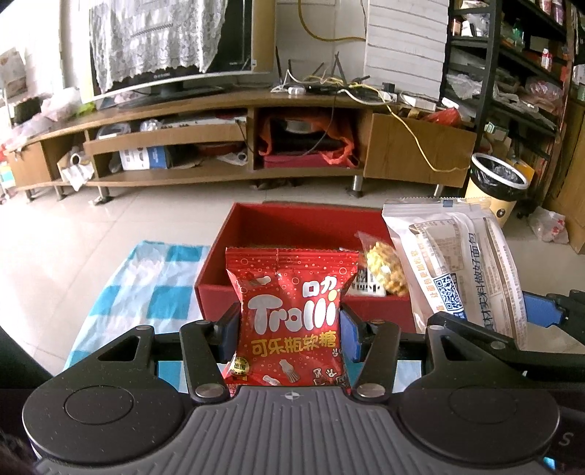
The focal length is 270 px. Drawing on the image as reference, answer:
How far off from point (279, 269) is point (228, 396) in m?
0.099

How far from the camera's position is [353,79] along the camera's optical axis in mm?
997

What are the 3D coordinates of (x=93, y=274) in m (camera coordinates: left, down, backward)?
(0.629, 0.090, -0.697)

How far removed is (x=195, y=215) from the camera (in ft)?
3.090

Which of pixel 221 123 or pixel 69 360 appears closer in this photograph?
pixel 69 360

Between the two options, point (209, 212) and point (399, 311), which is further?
point (209, 212)

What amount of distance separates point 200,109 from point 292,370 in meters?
0.970

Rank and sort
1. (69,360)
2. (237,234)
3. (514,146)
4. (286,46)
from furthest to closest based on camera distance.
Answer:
(514,146), (286,46), (237,234), (69,360)

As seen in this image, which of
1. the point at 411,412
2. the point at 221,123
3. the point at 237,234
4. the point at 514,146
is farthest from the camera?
the point at 514,146

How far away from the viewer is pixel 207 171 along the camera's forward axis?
957 mm

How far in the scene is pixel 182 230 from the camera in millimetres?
877

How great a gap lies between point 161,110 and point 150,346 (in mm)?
936

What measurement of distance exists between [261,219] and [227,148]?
29.70 inches

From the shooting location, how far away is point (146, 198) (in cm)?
103.3

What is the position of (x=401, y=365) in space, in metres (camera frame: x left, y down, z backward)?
(-0.121, 0.132, -0.265)

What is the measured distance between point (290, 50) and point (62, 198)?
1.365m

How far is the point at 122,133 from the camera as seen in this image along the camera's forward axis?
2.710ft

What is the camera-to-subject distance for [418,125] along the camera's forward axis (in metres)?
0.782

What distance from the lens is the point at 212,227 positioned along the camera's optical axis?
886 mm

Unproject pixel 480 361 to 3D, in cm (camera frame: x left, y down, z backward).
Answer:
(-5.5, 3.4, -6.1)

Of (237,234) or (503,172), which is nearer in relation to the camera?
(237,234)

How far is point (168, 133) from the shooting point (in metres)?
0.808
